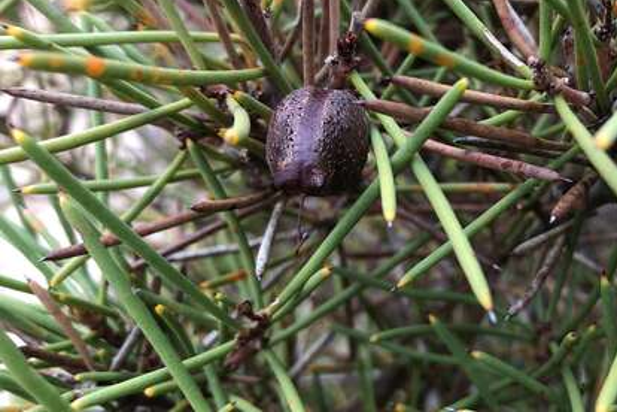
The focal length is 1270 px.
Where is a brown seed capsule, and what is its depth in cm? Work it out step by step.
Pixel: (318, 142)
Edges: (298, 193), (337, 90)
Apparent span = sqrt((337 - 298)**2 + (193 - 90)**2) = 110 px
Physical span ~ 1.9 cm
Distance from the camera = focal length * physical span / apparent span = 1270 * 1.9 / 110 = 21.9 cm
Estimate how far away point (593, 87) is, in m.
0.223
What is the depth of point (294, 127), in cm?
21.9
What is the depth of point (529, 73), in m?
0.221
